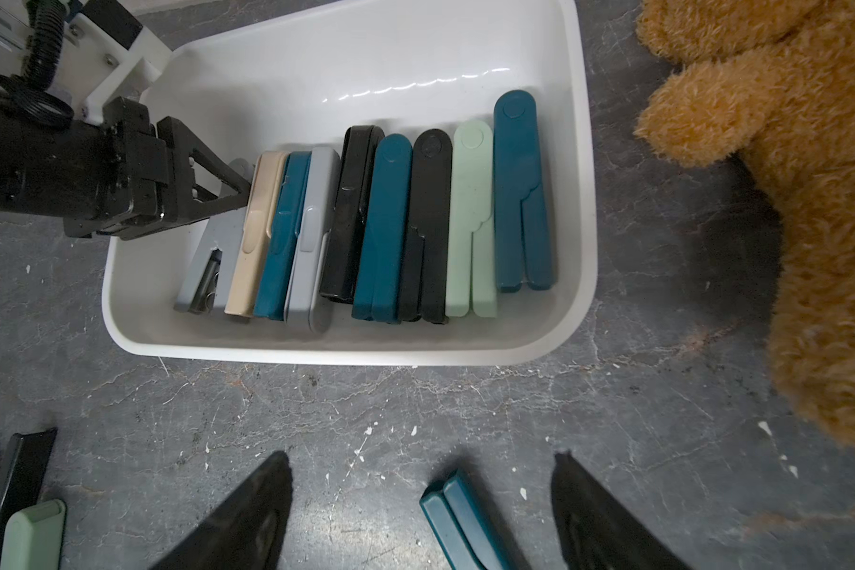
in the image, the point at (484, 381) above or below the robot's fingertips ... above
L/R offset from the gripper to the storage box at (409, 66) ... 1.7 cm to the left
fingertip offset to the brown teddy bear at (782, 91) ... 19.4 cm to the right, 9.8 cm up, 14.0 cm forward
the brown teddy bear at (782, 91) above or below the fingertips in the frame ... above
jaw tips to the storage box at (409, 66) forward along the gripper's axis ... 25.8 cm
